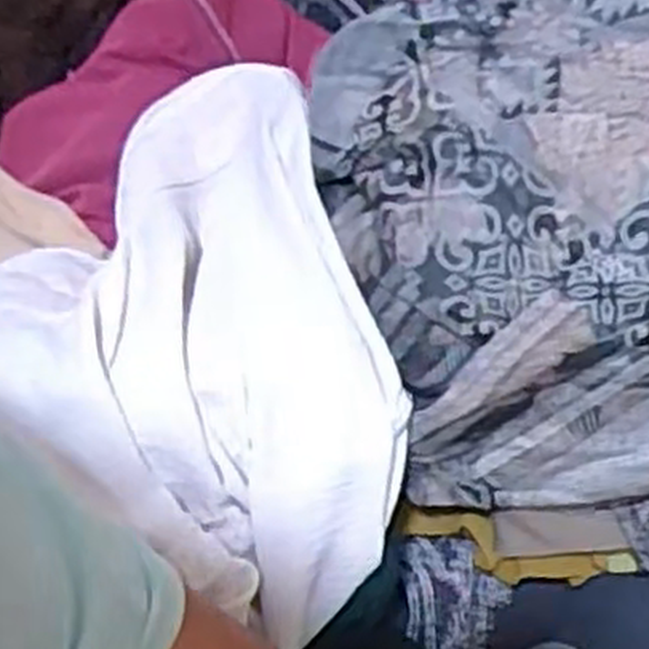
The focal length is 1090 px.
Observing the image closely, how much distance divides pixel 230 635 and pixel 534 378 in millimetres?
163

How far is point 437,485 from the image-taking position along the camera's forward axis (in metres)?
0.505

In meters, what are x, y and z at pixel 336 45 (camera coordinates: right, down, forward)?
(0.006, -0.119, 0.479)

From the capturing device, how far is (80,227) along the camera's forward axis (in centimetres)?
60.1

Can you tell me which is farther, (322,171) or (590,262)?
(322,171)

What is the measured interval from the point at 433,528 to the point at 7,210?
0.964 ft

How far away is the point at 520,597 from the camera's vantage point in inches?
22.98

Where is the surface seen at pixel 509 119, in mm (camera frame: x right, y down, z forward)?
(73, -80, 431)

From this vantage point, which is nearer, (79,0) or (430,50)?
(430,50)

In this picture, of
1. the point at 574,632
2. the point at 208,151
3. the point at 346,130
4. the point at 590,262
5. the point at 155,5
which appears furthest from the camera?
the point at 155,5

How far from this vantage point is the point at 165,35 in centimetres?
65.3

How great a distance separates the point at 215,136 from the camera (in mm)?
521

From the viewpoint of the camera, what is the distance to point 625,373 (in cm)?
44.0

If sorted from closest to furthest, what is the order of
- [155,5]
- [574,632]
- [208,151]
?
[208,151] < [574,632] < [155,5]

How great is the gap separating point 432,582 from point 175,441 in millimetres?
208

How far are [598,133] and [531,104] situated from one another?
29mm

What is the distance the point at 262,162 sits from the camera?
50.8cm

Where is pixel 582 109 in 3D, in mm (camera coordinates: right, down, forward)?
(100, -83, 425)

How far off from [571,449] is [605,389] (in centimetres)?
3.9

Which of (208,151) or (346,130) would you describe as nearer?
(346,130)

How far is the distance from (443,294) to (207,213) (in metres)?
0.126

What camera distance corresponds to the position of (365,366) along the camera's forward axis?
45.6cm

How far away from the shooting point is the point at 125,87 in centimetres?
64.0
